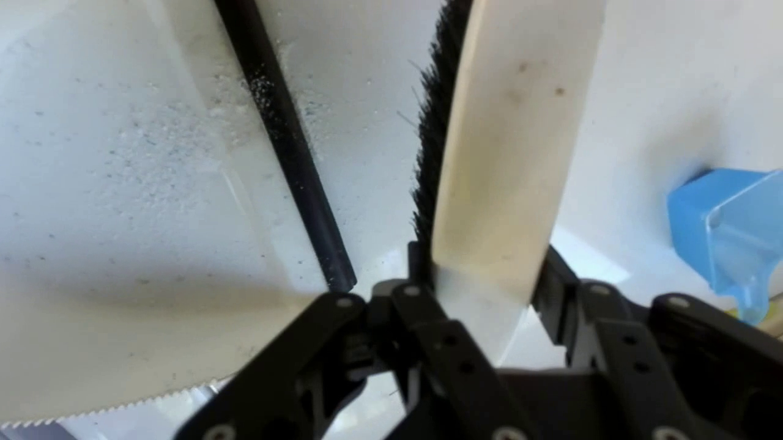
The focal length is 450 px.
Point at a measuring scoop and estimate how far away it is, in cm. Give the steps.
Position in the image: (725, 229)
Endpoints: (724, 168), (724, 296)
Size in pixels = 296 - 168 = 128 px
Physical size ≈ 9.0 cm
Distance = focal length · physical size / size in pixels = 450 · 9.0 / 128 = 31.6 cm
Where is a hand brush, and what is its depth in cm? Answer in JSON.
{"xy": [511, 158], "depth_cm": 13.4}
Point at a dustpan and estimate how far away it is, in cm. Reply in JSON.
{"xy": [122, 341], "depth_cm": 24.7}
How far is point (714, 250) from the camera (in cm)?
30.6
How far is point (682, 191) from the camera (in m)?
0.31
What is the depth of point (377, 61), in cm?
24.0
